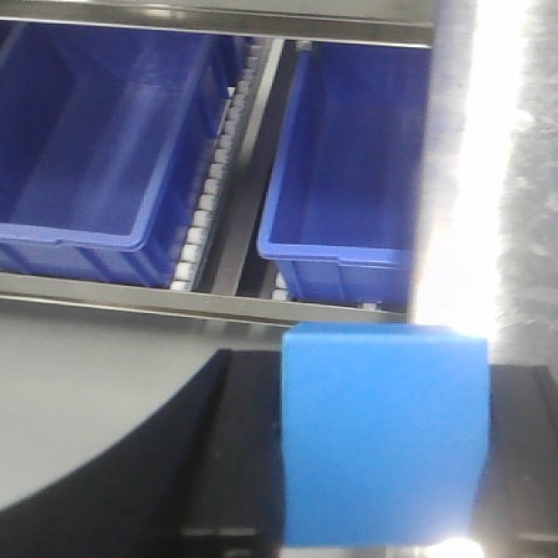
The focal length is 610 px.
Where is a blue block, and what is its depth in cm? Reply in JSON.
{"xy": [383, 434], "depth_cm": 10.0}
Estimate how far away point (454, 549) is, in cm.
23.5
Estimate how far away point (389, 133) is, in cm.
104.0
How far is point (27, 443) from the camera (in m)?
1.028
